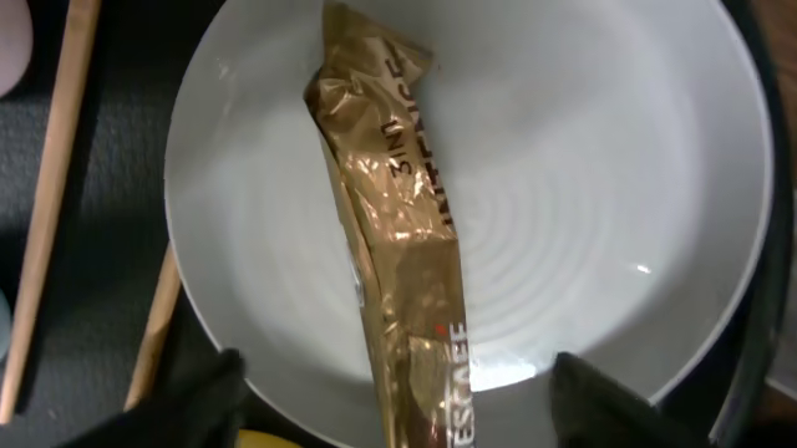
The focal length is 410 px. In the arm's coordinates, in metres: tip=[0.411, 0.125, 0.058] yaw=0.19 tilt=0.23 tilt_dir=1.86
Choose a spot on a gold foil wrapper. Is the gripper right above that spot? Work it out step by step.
Gold foil wrapper: at (399, 274)
Where the gripper would land: (397, 310)
Error right in the picture ≈ 0.000 m
Error up in the picture ≈ 0.012 m
Picture right, in the arm's axes = (cos(yaw), sin(yaw)) = (cos(0.19), sin(0.19)) = (0.982, 0.189)
Picture up, in the arm's axes = (-sin(yaw), cos(yaw)) = (-0.189, 0.982)
Move = error right × picture right + error up × picture up = 0.000 × (0.982, 0.189) + 0.012 × (-0.189, 0.982) = (-0.002, 0.012) m
Target = tip + move = (0.411, 0.125) + (-0.002, 0.012) = (0.409, 0.137) m
Length of the move = √((-0.002)² + 0.012²) = 0.012 m
Lined up (within 0.02 m)? 0.012 < 0.02, so yes
